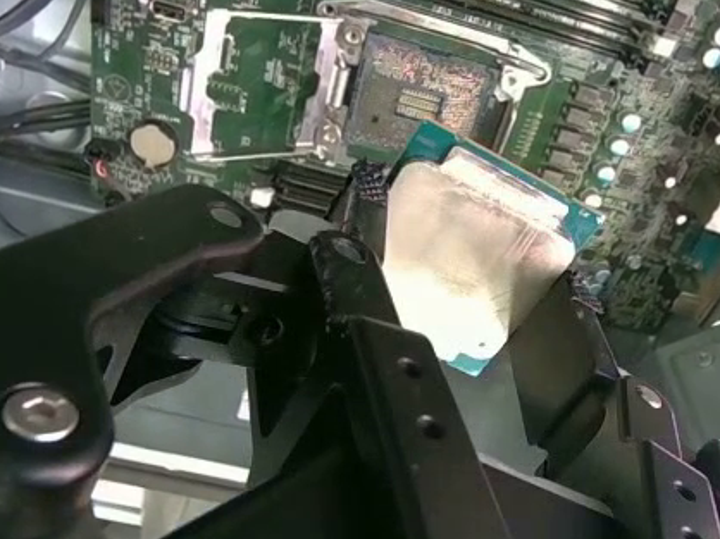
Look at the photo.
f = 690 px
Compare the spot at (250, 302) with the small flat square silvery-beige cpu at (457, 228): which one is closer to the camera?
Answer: the spot at (250, 302)
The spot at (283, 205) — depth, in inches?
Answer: 13.3 inches
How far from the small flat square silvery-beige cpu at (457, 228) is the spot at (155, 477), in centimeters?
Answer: 15.2 centimeters
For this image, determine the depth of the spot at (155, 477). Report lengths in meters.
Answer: 0.232 meters
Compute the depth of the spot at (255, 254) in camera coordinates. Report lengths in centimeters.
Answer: 10.7 centimeters
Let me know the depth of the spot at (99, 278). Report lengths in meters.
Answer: 0.083 meters
